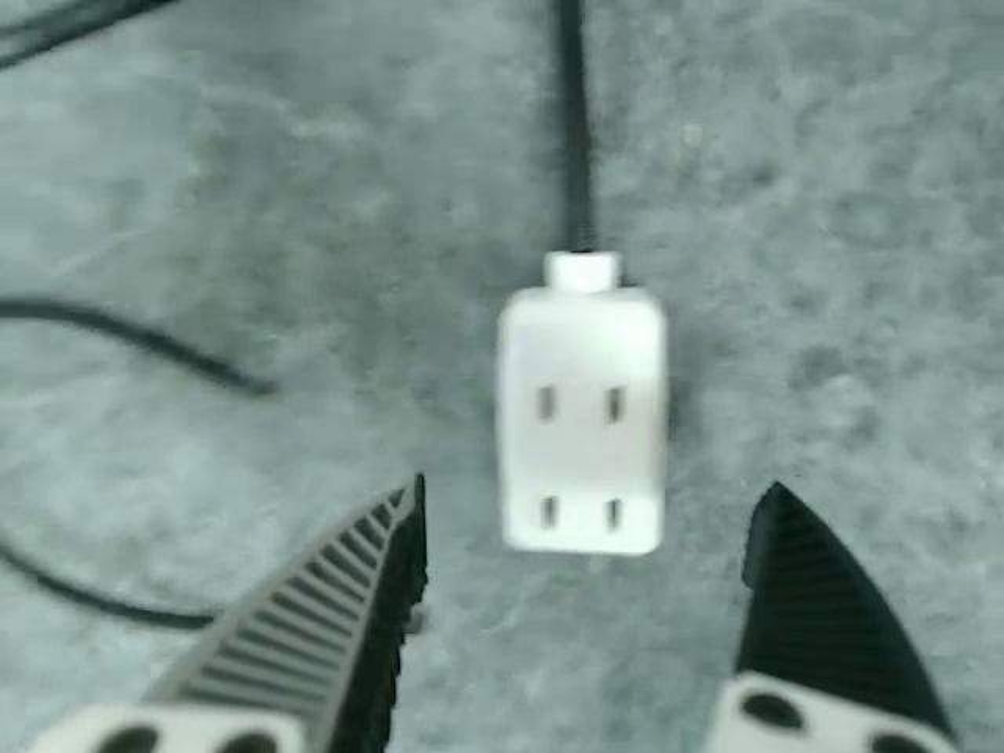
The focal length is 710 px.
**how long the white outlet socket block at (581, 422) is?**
Probably 2.5 in.

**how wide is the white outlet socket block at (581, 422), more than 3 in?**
No

